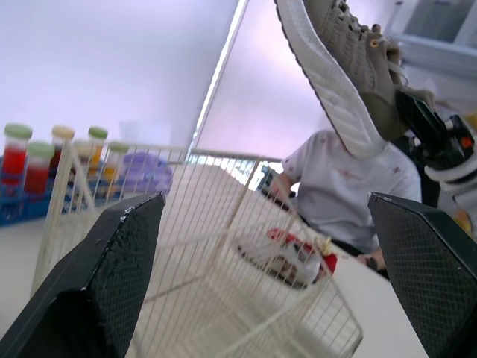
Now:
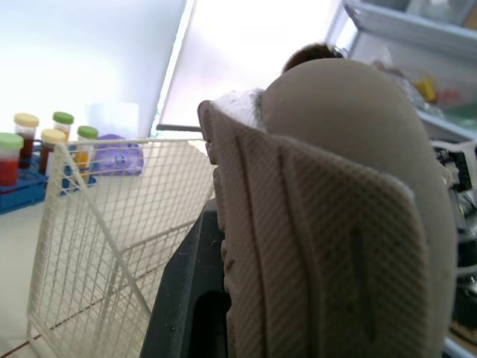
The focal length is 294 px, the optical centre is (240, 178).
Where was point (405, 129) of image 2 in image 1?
moved
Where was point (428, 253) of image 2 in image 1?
on the gripper
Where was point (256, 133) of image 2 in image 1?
moved
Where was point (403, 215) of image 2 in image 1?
on the gripper
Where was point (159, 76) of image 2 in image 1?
[196, 101]
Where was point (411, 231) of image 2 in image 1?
on the gripper
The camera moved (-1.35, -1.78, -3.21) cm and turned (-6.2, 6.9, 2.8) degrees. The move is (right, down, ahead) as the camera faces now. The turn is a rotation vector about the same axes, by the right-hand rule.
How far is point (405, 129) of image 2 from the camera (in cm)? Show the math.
In image 1: it moved, so can't triangulate
Depth by eye ≈ 6.8 cm
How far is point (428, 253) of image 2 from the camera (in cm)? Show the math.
In image 1: it moves with the camera, so can't triangulate
Depth by eye ≈ 6.0 cm
